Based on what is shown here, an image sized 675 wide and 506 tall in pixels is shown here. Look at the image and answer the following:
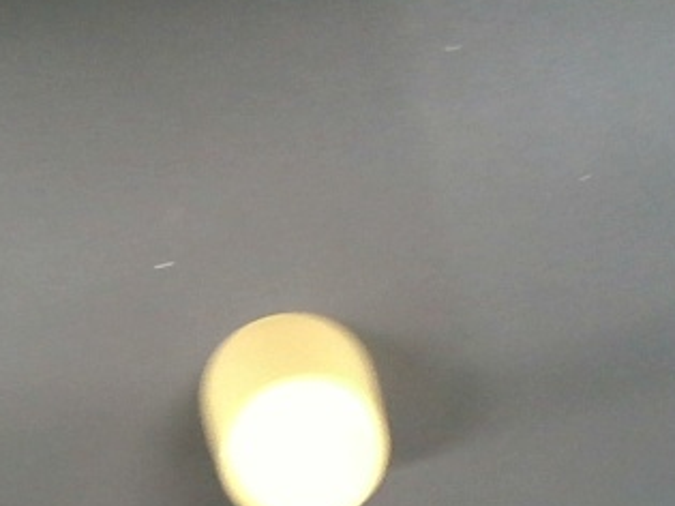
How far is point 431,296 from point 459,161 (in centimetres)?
5.9

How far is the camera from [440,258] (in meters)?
0.38

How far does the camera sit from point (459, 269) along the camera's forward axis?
14.89 inches

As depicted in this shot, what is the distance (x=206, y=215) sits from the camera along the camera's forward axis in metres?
0.36

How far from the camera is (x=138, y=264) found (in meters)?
0.35

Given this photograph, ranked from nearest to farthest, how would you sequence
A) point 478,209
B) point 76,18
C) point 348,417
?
point 348,417 < point 76,18 < point 478,209

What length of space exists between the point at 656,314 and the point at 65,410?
0.27m

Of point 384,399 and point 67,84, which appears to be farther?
point 384,399

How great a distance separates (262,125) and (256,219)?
0.04 metres

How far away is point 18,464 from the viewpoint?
0.35m

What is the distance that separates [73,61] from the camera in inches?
13.56

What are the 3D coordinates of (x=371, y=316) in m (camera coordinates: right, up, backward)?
(0.014, -0.029, -0.374)

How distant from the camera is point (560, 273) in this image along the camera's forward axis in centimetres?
38.5

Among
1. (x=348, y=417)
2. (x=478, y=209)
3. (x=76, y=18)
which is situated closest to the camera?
(x=348, y=417)

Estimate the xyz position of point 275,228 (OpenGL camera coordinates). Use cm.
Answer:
(-2.8, 1.0, -36.3)

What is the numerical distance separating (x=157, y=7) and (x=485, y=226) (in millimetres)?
168

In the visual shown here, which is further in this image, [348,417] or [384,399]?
[384,399]

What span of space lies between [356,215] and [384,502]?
0.437 ft

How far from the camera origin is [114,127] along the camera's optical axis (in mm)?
349

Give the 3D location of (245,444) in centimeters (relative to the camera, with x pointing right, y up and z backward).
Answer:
(-3.3, -6.8, -28.7)

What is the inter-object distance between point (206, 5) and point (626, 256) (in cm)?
21.3

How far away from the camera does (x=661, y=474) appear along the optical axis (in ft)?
1.32

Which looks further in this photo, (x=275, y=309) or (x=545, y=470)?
(x=545, y=470)
